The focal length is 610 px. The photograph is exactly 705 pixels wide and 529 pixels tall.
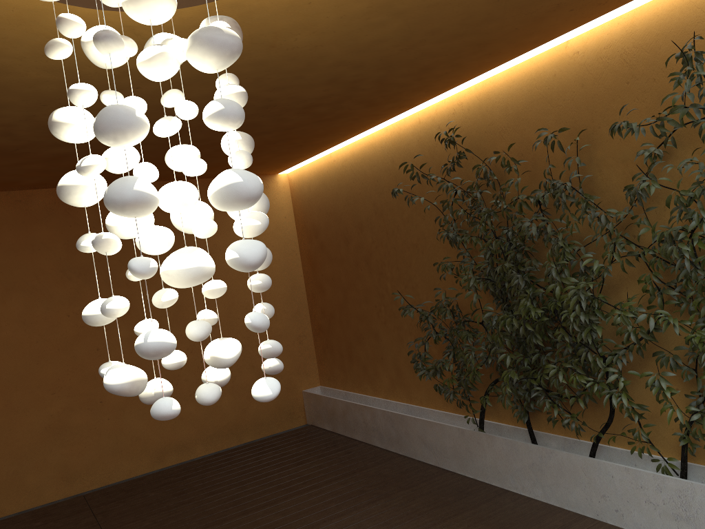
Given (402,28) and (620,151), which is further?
(620,151)

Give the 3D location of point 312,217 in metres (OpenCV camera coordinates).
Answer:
(-0.46, -0.54, 6.99)

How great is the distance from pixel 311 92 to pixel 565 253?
195 centimetres

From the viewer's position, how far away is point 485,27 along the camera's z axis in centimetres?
336

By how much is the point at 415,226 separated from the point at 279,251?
2348 mm

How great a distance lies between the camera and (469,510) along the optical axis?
4232mm

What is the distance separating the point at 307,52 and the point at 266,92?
694mm

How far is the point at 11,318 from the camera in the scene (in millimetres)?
5773

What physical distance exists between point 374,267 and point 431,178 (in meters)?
1.60

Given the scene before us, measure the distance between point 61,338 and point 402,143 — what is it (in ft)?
12.4

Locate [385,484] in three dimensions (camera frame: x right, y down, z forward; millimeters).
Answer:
(265, 1780, 4940)

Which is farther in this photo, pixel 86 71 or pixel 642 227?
pixel 642 227

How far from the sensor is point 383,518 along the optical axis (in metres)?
4.31

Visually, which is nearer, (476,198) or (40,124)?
(40,124)

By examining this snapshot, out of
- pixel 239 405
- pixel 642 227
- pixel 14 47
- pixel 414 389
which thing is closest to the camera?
pixel 14 47

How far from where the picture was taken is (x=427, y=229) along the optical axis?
525 cm

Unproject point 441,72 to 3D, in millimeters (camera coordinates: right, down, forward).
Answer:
(599, -1289, 4105)

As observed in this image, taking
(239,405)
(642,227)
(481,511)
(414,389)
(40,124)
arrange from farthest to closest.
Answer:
(239,405)
(414,389)
(481,511)
(40,124)
(642,227)

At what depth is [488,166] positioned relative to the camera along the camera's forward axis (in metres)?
4.26

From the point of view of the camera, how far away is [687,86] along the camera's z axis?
9.56 feet

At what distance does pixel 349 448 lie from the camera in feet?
19.8

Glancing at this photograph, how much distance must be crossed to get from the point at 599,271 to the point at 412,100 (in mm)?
2101

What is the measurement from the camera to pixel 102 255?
623cm
